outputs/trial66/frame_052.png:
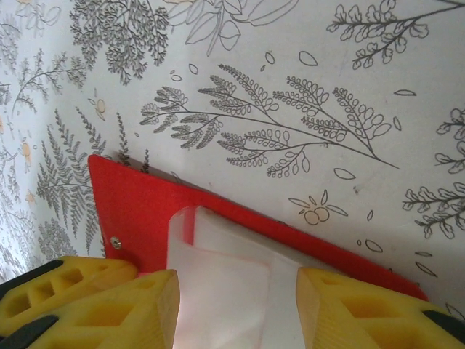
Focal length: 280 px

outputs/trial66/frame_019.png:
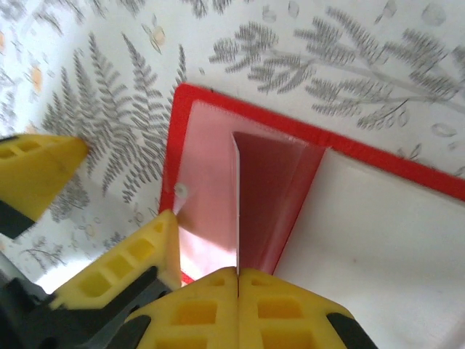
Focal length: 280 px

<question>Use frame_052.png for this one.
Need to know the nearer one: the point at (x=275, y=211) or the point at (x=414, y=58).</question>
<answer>the point at (x=414, y=58)</answer>
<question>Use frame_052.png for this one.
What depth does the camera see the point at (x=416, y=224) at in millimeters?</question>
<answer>78 millimeters</answer>
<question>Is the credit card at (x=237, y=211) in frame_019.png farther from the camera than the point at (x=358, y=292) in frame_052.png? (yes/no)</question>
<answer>yes</answer>
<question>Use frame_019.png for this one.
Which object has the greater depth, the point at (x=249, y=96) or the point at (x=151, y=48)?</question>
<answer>the point at (x=151, y=48)</answer>
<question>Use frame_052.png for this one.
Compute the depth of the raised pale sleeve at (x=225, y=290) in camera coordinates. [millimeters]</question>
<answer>117 millimeters</answer>
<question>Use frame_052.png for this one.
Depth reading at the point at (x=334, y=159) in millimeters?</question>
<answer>88 millimeters</answer>
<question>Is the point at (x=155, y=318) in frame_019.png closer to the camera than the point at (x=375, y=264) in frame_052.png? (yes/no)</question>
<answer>yes</answer>
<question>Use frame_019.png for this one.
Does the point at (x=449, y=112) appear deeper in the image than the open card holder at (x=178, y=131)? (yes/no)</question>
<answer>no</answer>
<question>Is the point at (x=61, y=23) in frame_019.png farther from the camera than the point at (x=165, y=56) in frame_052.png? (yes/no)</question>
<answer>yes</answer>
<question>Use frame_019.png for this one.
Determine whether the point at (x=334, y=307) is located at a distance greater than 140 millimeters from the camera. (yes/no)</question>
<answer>no</answer>
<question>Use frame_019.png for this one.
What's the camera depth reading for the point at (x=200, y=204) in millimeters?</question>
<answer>144 millimeters</answer>
